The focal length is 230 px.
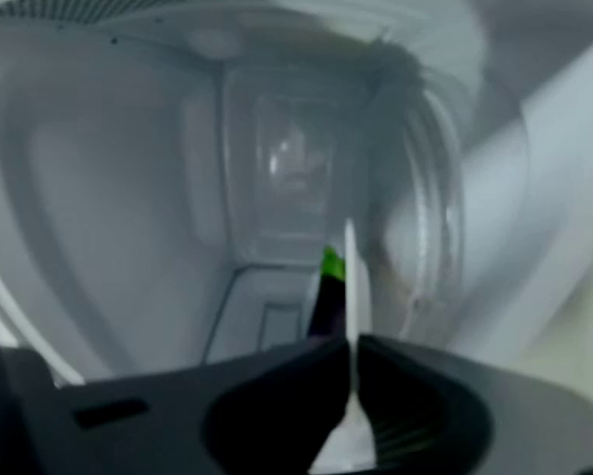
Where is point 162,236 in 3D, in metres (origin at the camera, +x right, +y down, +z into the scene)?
(-0.125, 0.000, 0.212)

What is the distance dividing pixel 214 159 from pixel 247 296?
6.79 inches

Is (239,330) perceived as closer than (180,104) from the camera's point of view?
No

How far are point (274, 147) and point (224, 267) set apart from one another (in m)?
0.161

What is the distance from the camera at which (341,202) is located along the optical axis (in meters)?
0.281

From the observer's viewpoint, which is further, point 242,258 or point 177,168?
point 242,258

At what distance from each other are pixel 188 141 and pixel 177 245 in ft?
0.336

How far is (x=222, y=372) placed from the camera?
0.224 ft

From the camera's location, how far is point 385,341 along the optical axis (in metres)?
0.089

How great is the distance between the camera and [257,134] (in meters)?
0.262

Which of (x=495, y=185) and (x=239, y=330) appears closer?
(x=495, y=185)

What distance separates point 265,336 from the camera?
27.8cm

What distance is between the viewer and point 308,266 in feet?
1.105

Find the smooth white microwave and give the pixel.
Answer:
[88, 188]

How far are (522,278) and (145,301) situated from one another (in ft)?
0.804

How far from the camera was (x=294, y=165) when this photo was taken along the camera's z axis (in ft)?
0.907

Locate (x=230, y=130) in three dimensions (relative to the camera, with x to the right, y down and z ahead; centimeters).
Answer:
(-7.8, -11.9, 25.1)

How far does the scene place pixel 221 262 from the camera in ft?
0.967
